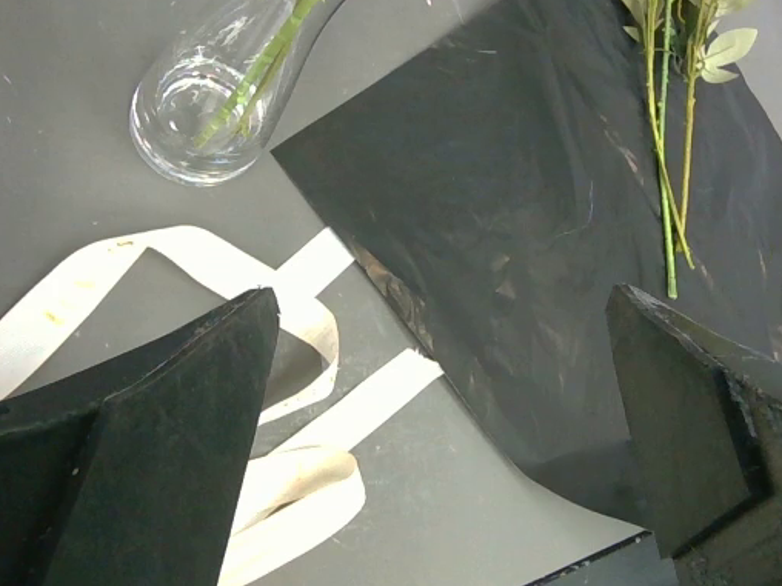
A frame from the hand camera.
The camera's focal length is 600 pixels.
Distance of the vase near x=210, y=68 from the gripper fingertips, in mm? Tell me briefly.
Approximately 240 mm.
how far is the black paper near x=487, y=177 off the gripper centerline, left or right, in mm? Tell me briefly.
Estimate: 33 mm to the right.
What forward advance puts the fingertips level with the black paper near x=487, y=177, in mm? Tell me briefly.
The black paper near x=487, y=177 is 221 mm ahead.
